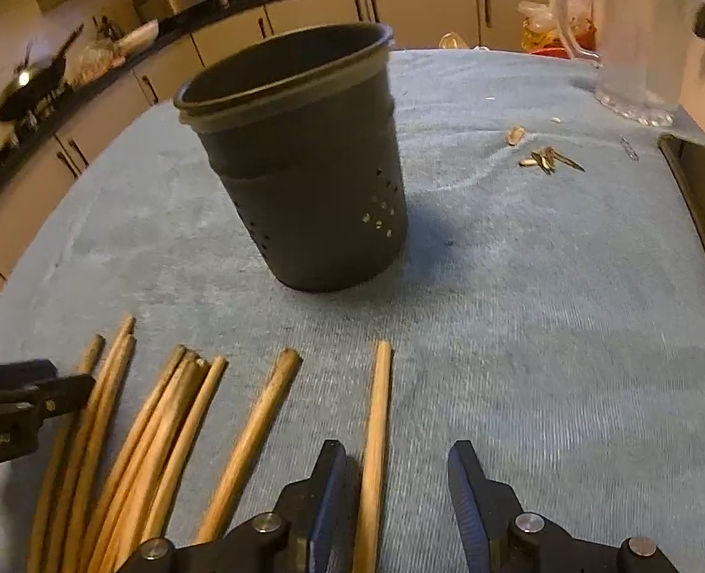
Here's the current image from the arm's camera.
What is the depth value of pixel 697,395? The camera is 10.3 centimeters from pixel 697,395.
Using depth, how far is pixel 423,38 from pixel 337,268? Around 131.6 centimeters.
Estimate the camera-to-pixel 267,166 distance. Maybe 12.1 centimeters.
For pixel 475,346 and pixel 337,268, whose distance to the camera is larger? I'd go with pixel 337,268.
